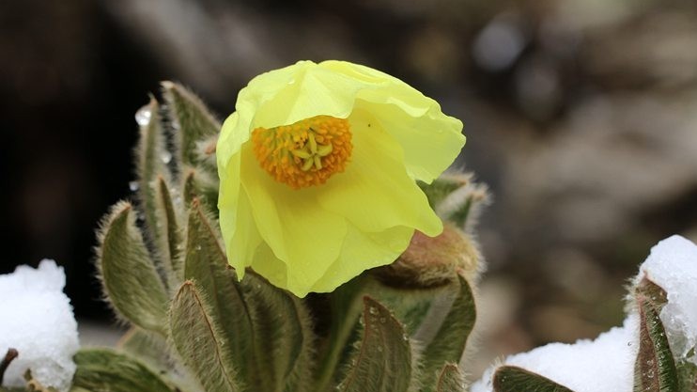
Prompt: Check: the surface at (258, 101) nearer than 200 mm to camera? Reply YES or NO.
Response: NO

Prompt: Where along the depth axis is the surface at (333, 326), counting from the camera?
Response: 528 mm

Prompt: What's the range from the camera to the orange flower center?
Response: 484 mm

Prompt: what is distance of the green leaf @ (258, 348) to the camera
Response: 522 mm

Prompt: How far off is the hairy leaf @ (656, 385) from whoever took this picture?
Response: 494 mm

Prompt: How far away from the viewer does the surface at (402, 184) sit?
Response: 489 mm

